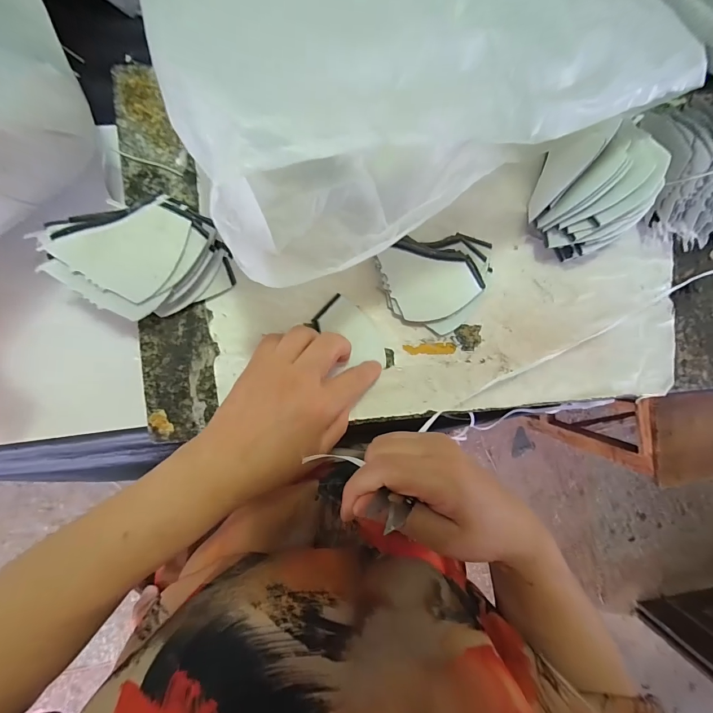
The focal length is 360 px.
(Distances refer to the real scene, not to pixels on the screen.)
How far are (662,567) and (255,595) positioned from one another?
166.6cm

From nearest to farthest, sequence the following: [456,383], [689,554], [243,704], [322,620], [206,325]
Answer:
[243,704] → [322,620] → [206,325] → [456,383] → [689,554]

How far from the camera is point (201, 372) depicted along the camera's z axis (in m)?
0.30

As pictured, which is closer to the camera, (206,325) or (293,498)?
(206,325)

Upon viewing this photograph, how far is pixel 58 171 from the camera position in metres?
0.25

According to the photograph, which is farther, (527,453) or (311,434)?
(527,453)

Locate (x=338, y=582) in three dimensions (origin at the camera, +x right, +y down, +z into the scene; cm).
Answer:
(-1.3, 16.9, 26.7)

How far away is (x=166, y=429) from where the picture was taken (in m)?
0.30

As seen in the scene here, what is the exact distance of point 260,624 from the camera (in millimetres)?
221

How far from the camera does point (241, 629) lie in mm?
213

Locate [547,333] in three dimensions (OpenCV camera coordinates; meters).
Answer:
(0.183, -0.022, 0.344)

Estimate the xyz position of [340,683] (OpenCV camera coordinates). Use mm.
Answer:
(-10, 193, 212)

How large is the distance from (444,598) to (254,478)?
182 millimetres

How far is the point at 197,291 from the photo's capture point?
28.3cm

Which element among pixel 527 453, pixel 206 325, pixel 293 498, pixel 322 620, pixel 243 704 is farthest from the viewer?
pixel 527 453

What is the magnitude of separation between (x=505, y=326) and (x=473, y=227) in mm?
95

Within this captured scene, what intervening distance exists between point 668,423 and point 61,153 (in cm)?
90.5

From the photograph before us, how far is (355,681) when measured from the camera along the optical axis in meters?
0.21

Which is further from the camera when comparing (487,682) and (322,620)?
(322,620)

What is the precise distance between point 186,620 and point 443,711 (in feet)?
0.52

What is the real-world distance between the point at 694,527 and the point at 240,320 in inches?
71.21

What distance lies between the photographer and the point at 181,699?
179mm

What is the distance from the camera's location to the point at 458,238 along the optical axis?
319mm
